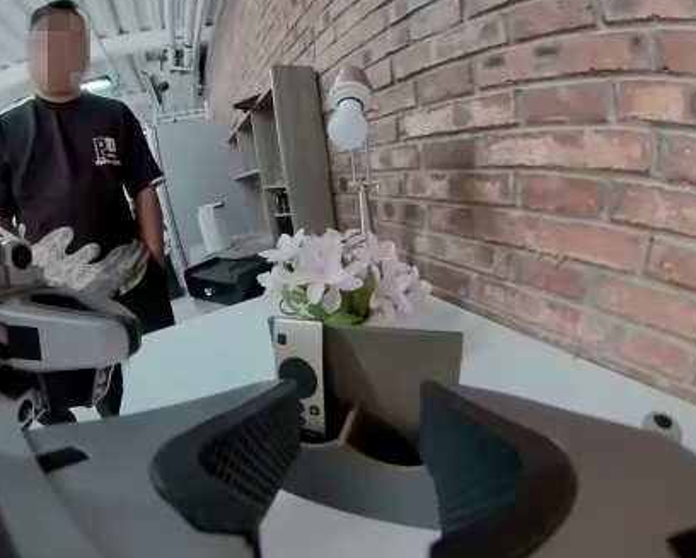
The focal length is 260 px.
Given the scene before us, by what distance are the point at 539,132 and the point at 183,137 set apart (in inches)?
75.54

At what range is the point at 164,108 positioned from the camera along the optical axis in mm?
2585

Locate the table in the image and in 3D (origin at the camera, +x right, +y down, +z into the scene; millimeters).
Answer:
[191,357], at (-287, 147, 433)

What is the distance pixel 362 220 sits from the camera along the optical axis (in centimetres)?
49.9

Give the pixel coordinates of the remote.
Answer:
(299, 381)

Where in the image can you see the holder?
(394, 369)

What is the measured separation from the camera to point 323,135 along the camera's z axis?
0.681 meters

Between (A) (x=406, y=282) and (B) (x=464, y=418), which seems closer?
(B) (x=464, y=418)

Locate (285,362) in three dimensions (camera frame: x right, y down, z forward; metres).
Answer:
(-0.049, 0.066, 0.197)

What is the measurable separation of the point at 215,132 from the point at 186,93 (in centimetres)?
226.0

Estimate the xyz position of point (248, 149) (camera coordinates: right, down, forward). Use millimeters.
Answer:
(-451, -572, 1034)

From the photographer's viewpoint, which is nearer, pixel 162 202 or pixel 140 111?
pixel 162 202

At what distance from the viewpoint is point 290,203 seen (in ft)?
2.281

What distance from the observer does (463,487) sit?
2.62 inches

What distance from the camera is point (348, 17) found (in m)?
0.437

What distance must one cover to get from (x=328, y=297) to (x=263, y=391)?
0.776 feet

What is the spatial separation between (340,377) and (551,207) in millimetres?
337

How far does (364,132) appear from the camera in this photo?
27.8 cm

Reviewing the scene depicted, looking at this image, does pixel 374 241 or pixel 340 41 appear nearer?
pixel 374 241

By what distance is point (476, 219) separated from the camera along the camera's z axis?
39.0cm
